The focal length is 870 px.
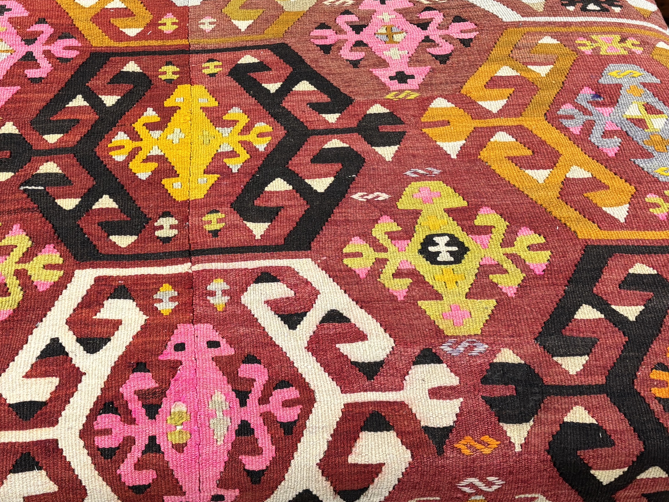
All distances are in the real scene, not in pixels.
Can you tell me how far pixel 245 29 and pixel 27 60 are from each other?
0.37 meters

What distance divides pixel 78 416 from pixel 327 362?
0.31 meters

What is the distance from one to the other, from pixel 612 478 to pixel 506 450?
0.14m

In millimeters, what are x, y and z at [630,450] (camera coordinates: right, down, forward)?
(351, 239, 1111)

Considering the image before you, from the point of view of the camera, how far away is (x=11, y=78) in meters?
1.36

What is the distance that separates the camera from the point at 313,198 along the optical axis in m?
1.26

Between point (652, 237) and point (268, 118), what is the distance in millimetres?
573

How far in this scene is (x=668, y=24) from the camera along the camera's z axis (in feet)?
8.02

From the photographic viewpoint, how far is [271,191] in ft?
4.15

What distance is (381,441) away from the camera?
1079mm

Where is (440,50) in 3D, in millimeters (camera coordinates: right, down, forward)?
(172, -331, 1467)

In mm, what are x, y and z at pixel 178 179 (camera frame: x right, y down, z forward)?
(-230, -105, 1271)

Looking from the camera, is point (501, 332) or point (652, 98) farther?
point (652, 98)

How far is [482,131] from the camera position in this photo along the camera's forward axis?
1359 millimetres

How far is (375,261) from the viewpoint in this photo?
1.20 m

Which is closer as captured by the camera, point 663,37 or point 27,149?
point 27,149

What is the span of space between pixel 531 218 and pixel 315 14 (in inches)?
21.3

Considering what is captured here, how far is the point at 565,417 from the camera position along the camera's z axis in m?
1.11

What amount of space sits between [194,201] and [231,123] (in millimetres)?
165

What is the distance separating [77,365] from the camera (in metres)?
1.07

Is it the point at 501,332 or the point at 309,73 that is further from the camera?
the point at 309,73
